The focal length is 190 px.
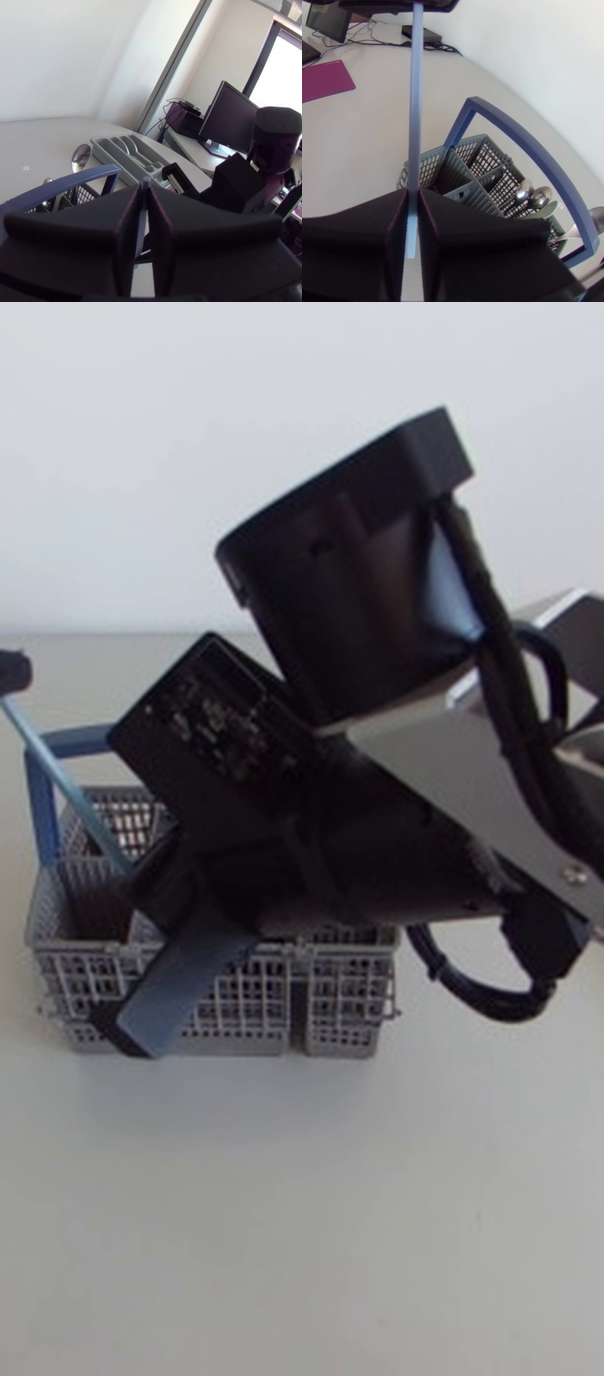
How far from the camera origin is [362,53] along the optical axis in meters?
0.663

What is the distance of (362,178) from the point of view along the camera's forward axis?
32.3 centimetres

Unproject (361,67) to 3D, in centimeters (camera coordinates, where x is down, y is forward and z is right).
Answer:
(-30.2, 57.8, -31.9)

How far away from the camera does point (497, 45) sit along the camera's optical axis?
0.708 metres

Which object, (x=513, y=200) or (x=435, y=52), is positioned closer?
(x=513, y=200)

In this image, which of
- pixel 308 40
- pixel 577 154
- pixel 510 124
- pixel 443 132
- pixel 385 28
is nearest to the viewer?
pixel 510 124

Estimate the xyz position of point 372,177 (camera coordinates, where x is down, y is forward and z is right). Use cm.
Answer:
(5.1, 33.1, -14.9)

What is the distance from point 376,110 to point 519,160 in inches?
15.33

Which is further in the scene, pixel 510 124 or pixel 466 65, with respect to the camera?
pixel 466 65

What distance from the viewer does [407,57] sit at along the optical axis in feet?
2.328

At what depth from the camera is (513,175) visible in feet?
0.920

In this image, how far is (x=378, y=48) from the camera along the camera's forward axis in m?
0.726

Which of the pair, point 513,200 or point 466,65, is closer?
point 513,200

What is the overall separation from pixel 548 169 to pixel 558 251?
0.164 m

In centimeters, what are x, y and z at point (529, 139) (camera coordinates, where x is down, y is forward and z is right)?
(-0.9, 16.6, 7.1)

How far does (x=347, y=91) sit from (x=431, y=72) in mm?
313

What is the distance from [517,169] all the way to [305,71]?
0.721 m

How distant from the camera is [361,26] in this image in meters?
0.951

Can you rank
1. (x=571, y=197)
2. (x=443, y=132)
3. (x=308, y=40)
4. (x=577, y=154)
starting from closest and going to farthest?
(x=571, y=197), (x=443, y=132), (x=577, y=154), (x=308, y=40)

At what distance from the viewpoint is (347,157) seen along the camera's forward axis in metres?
0.339

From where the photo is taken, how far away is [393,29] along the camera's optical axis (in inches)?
38.31

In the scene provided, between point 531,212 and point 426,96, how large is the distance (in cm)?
42.6

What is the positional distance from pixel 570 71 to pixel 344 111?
0.713 m
